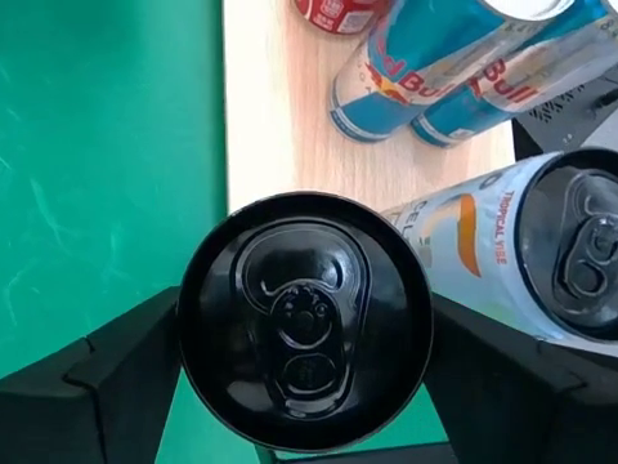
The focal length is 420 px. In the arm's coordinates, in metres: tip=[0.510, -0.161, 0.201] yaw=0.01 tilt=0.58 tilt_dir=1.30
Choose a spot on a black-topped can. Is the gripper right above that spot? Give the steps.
Black-topped can: pixel (304, 307)
Where the gripper would land: (300, 304)
Gap right in the image ≈ -0.004 m
Gap up in the image ≈ -0.001 m
Image right, in the arm's axes = (cos(yaw), sin(yaw)) = (cos(0.01), sin(0.01)) = (1.000, 0.010)
Image up, in the arm's axes = (-sin(yaw), cos(yaw)) = (-0.010, 1.000)
Move = gap right · image right + gap up · image up = -0.004 · (1.000, 0.010) + (-0.001) · (-0.010, 1.000) = (-0.004, -0.001) m
Target = tip + move = (0.510, -0.161) + (-0.004, -0.001) = (0.506, -0.162) m
Length of the move = √((-0.004)² + (-0.001)²) = 0.004 m
Lined up (within 0.02 m)? 0.004 < 0.02, so yes
